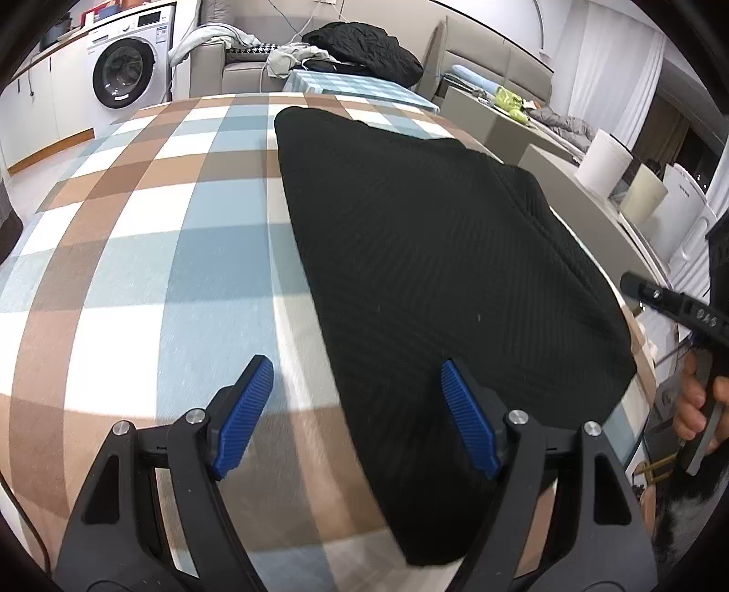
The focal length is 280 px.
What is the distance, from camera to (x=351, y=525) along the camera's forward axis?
9.2 centimetres

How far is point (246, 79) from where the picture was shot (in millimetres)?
1521

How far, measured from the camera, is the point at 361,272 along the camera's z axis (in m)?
0.168

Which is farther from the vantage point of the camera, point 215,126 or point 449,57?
point 449,57

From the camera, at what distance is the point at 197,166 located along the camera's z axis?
23.7cm

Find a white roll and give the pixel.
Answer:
(601, 160)

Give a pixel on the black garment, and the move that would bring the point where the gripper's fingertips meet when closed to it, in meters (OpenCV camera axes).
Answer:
[433, 274], offset (0.054, -0.044, 0.050)

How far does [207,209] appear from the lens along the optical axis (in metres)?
0.199

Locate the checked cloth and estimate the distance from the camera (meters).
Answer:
(137, 255), 0.156 meters

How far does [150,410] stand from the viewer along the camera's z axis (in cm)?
10.2

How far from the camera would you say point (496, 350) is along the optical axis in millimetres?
154

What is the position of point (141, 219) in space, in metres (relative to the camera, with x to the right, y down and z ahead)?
(-0.171, -0.057, 0.178)

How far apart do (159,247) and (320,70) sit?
207.6 cm

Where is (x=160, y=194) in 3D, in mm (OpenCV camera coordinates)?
(-172, -85, 201)

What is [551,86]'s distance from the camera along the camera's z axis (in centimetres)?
288.5

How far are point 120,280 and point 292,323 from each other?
0.404ft

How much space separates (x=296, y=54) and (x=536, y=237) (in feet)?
6.946

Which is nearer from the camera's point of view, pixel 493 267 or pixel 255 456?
pixel 255 456

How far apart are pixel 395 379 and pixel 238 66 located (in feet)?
7.587

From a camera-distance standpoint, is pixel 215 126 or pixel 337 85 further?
pixel 337 85
